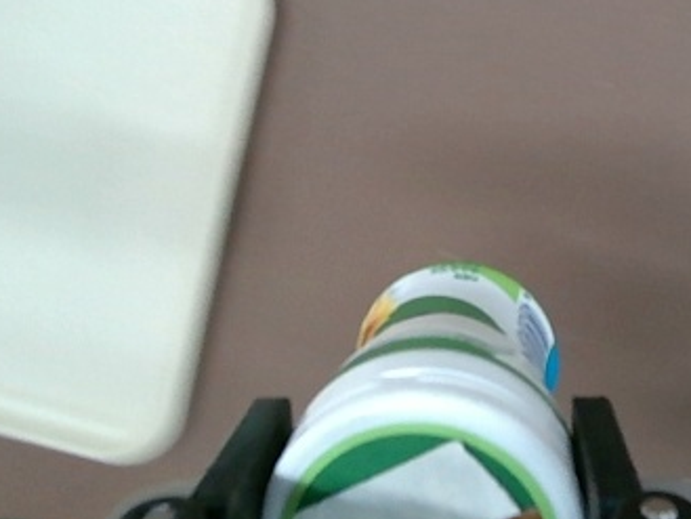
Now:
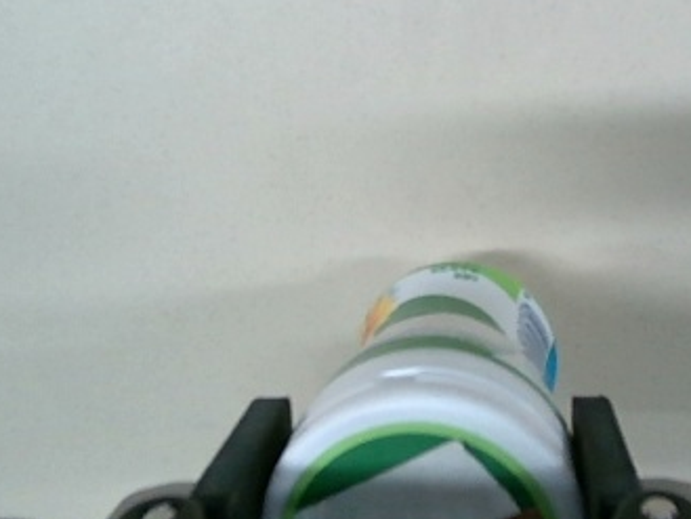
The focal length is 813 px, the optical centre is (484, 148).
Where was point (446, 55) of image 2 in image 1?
out of view
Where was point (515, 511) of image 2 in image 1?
moved
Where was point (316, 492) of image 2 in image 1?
moved
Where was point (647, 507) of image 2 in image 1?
on the gripper
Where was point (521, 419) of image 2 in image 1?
moved
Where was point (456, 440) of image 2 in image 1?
moved
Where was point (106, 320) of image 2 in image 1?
out of view
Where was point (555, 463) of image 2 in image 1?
moved
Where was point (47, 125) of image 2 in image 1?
out of view
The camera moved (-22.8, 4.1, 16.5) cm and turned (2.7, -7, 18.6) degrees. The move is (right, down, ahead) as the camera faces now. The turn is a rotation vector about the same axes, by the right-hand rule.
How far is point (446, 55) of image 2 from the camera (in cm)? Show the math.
Same point in image 1: out of view, so can't triangulate
Depth ≈ 23.0 cm
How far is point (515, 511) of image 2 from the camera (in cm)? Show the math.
Same point in image 1: it moved, so can't triangulate
Depth ≈ 12.4 cm
